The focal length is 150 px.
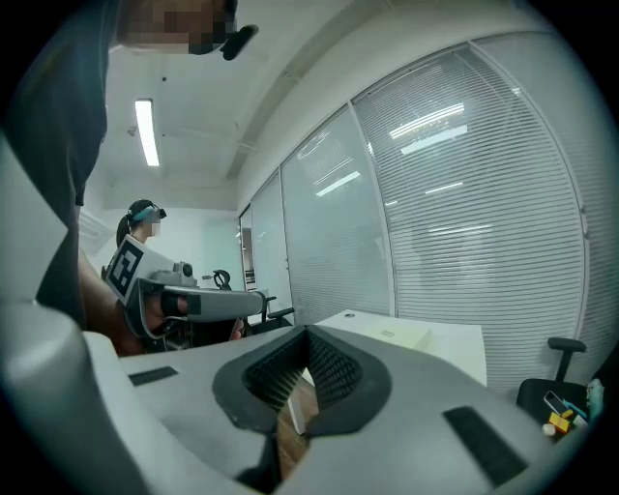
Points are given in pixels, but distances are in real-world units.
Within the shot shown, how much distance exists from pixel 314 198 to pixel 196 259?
2755 millimetres

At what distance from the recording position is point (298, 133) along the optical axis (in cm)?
131.7

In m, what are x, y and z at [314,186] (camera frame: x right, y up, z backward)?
(0.035, 0.533, -1.196)

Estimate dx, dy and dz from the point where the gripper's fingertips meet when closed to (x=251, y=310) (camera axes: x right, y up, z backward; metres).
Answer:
(-0.049, -0.007, -0.021)

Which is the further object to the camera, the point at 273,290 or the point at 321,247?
the point at 273,290

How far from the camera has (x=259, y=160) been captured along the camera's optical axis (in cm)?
205.8

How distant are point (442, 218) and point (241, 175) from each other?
3.43m

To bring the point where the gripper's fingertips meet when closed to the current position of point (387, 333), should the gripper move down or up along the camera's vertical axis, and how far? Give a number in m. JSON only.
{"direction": "down", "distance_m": 0.315}

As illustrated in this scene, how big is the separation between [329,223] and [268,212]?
1.07 m

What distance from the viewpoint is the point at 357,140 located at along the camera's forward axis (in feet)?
2.81

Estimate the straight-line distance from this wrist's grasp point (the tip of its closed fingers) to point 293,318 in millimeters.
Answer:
1582

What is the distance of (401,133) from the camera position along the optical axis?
62.6 centimetres

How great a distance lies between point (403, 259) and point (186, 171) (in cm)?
415.1

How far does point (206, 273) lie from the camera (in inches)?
101.62

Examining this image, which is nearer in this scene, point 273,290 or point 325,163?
point 325,163

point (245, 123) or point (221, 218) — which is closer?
point (245, 123)

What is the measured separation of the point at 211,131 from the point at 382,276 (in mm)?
3278

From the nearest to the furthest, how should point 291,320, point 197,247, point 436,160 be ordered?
point 436,160 → point 291,320 → point 197,247

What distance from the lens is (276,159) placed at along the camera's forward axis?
1.67m

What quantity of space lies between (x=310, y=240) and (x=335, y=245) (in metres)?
0.27

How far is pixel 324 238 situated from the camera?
1.13 m

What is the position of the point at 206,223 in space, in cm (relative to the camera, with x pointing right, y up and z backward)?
(-219.8, 51.6, -268.4)

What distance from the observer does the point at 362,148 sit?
2.748 ft

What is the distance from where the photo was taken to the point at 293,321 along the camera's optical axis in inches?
59.29

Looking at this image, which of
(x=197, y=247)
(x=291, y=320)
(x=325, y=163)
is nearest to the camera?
(x=325, y=163)

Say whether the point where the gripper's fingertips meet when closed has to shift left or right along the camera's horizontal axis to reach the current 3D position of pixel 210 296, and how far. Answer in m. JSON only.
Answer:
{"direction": "left", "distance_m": 0.080}

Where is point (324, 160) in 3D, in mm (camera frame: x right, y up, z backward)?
(113, 728, -1096)
